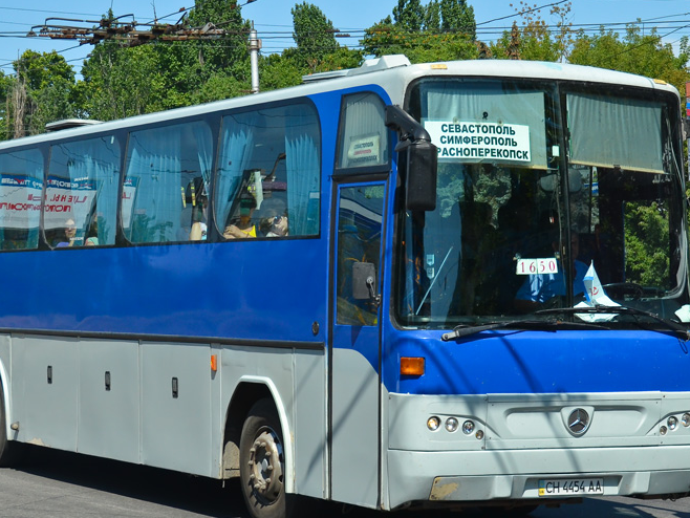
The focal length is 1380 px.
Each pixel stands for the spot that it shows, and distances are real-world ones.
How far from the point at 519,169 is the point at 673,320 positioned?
1491 millimetres

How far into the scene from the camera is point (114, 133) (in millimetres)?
12273

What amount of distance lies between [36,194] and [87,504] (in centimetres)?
355

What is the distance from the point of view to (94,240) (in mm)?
12284

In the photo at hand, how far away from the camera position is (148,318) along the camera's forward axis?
11.4 meters

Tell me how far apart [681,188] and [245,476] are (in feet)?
12.2

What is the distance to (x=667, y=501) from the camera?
36.8 feet

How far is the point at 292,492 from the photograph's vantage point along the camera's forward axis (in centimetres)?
943

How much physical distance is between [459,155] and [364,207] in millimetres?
737

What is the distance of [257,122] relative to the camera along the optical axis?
10.3 m

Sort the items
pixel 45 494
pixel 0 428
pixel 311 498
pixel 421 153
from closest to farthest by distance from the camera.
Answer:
pixel 421 153 → pixel 311 498 → pixel 45 494 → pixel 0 428

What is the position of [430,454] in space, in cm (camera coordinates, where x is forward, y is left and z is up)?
(836, -52, -118)

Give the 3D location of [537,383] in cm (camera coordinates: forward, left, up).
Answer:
(860, -119, -77)

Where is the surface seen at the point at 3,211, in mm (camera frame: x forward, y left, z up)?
(14245, 3522, 492)

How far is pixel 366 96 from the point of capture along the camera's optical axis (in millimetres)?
9121

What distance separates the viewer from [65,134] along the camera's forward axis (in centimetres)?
1320

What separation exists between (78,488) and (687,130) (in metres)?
6.24

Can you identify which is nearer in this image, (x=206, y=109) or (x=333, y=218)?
(x=333, y=218)

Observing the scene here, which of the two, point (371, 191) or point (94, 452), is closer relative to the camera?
point (371, 191)

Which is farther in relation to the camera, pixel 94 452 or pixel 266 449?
pixel 94 452

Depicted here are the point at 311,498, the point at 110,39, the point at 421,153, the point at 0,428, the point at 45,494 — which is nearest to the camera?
the point at 421,153

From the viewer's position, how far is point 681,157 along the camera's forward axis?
9490mm

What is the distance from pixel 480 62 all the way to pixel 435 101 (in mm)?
409
